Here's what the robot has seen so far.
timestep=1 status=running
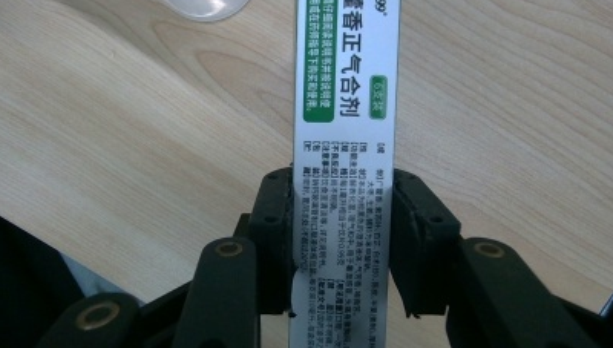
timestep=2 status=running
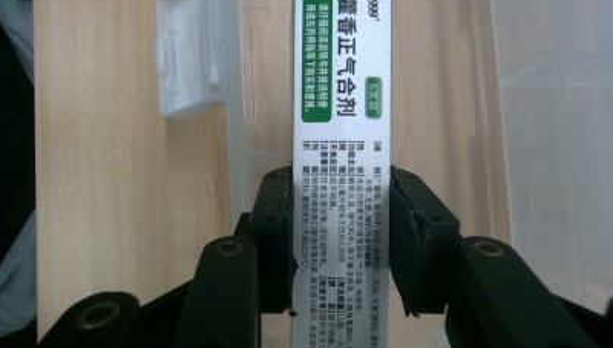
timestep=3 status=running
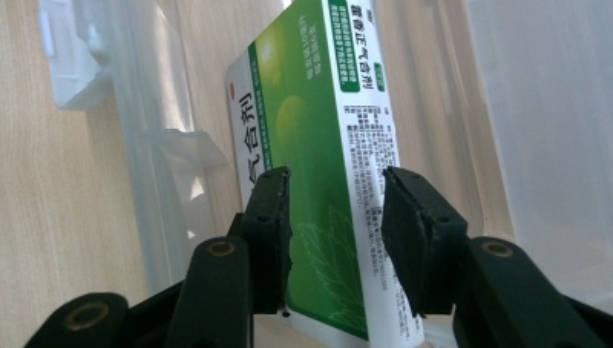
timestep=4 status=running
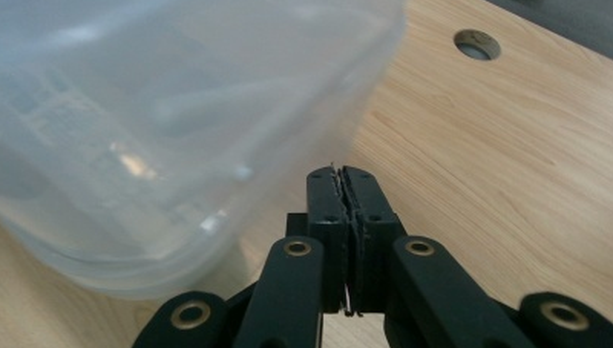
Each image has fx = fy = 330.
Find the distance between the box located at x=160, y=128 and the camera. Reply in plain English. 10 inches from the camera.
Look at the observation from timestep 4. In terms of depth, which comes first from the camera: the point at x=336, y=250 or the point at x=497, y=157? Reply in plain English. Looks like the point at x=336, y=250.
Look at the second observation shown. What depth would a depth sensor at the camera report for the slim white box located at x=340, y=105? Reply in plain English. Its depth is about 4 inches.
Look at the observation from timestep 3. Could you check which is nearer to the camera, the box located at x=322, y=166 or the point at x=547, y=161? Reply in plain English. The box located at x=322, y=166 sits closer.
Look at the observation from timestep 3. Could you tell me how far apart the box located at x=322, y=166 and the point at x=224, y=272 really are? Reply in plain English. Roughly 3 inches in a straight line.
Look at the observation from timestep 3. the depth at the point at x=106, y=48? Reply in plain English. Close to 4 inches.
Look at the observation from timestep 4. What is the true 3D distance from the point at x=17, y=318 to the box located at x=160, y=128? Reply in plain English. Estimated: 6 inches.
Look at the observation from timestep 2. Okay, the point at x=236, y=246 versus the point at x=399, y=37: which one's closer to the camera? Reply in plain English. The point at x=236, y=246 is closer.
